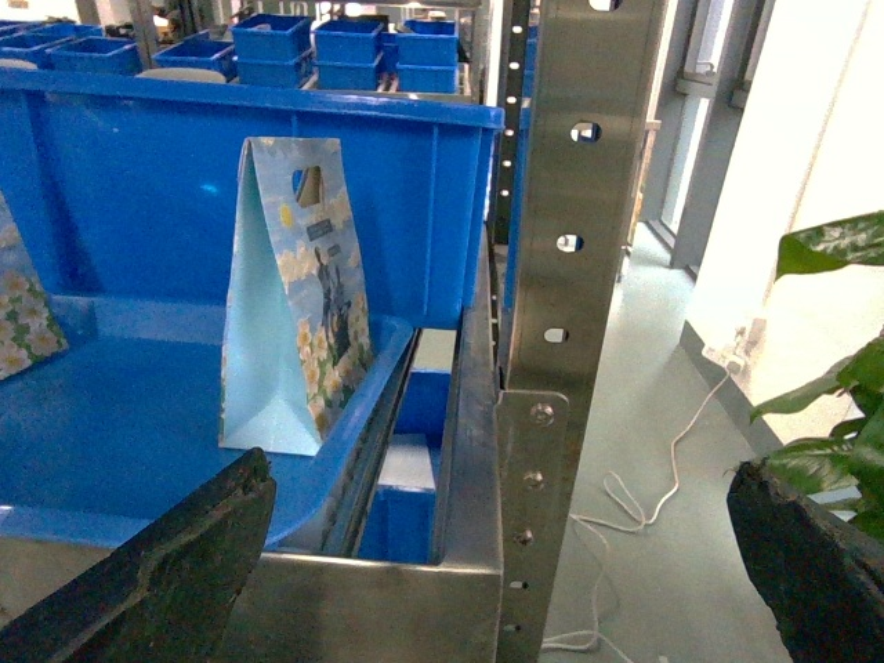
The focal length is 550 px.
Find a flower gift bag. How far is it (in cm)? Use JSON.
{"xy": [296, 359], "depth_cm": 26.4}
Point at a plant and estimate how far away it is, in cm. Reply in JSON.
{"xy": [846, 459], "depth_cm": 80.4}
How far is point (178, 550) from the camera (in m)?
0.07
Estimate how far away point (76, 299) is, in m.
0.43
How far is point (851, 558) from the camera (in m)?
0.07
